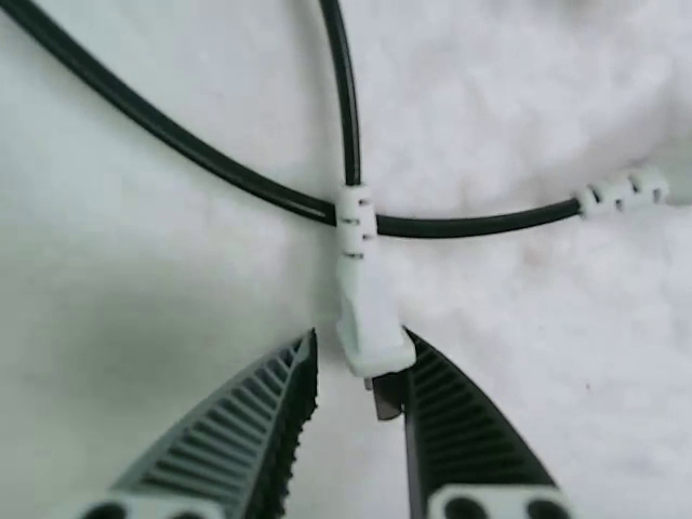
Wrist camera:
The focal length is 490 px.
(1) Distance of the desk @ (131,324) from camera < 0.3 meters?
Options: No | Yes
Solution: Yes
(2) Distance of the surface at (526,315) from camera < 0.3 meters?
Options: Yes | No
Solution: Yes
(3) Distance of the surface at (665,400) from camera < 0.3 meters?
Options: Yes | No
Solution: Yes
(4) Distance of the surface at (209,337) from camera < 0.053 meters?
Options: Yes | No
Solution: No
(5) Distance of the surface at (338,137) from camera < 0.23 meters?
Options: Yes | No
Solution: Yes
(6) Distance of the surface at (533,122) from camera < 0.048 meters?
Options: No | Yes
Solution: No
